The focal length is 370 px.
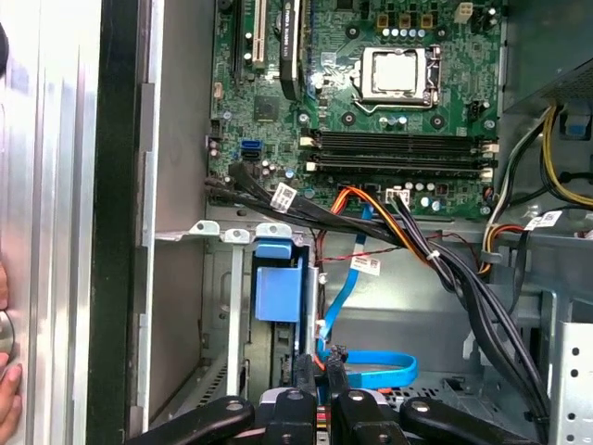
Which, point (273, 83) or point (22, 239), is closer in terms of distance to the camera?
point (273, 83)

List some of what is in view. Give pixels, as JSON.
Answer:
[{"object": "blue data cable", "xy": [395, 376]}]

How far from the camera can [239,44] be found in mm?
312

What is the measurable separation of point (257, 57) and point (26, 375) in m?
0.369

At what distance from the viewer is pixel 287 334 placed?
0.604 ft

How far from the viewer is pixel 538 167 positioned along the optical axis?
31.1 centimetres

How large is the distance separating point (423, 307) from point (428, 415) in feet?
0.770

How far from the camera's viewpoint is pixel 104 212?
16.5cm

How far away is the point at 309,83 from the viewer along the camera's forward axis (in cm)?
31.0

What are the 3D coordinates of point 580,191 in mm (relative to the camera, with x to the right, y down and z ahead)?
(243, -31, 309)

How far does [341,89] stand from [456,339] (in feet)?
0.800

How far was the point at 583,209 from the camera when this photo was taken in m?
0.272

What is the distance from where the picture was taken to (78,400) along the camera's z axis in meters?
0.356

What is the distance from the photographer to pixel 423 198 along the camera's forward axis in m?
0.302

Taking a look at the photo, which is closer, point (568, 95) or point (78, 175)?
point (568, 95)

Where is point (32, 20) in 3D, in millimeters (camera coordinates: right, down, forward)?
(-251, -198, 349)

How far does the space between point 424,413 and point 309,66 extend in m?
0.272

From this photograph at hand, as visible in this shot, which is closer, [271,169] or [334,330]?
[271,169]
